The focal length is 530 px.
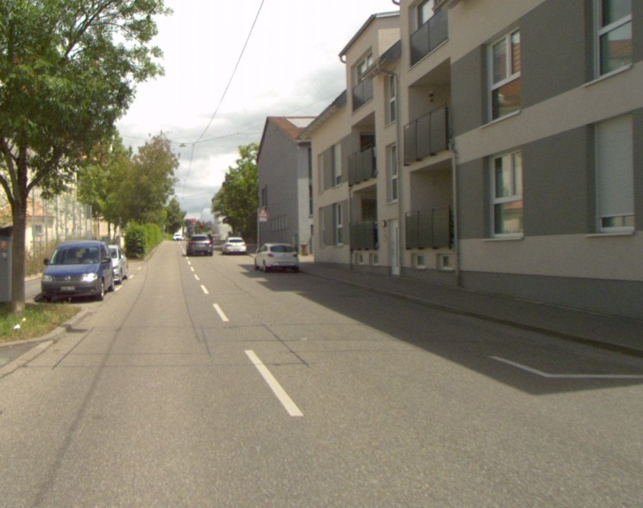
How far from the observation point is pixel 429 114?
19.5 m

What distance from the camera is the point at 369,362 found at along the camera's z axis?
26.2 ft

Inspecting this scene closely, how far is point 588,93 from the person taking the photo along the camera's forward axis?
1207 cm

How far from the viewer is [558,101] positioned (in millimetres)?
12828

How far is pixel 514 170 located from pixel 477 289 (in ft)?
10.7

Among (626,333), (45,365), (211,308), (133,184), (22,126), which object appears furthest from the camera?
(133,184)

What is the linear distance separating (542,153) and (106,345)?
1019cm

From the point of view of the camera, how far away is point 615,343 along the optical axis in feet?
32.1

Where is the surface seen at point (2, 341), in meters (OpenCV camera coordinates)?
(-5.16, 1.44, 7.50)

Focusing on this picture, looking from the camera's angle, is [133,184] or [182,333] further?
[133,184]

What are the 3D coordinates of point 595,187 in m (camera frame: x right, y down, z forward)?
(4.85, -1.27, 12.05)

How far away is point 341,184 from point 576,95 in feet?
52.5

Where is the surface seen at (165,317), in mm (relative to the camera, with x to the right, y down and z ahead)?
(-3667, 1473, 11746)

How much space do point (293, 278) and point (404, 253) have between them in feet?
17.1

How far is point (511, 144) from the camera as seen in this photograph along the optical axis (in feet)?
46.9

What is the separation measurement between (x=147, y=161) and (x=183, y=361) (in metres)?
38.0

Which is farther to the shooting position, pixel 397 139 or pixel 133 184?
pixel 133 184

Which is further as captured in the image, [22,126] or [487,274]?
[487,274]

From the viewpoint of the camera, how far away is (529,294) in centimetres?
1385

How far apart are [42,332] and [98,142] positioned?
15.3 feet

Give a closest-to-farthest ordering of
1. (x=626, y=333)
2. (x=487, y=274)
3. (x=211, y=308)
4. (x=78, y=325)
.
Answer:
(x=78, y=325) < (x=626, y=333) < (x=211, y=308) < (x=487, y=274)

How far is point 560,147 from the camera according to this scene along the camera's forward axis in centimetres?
1282

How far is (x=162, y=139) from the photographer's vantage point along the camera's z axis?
37908mm
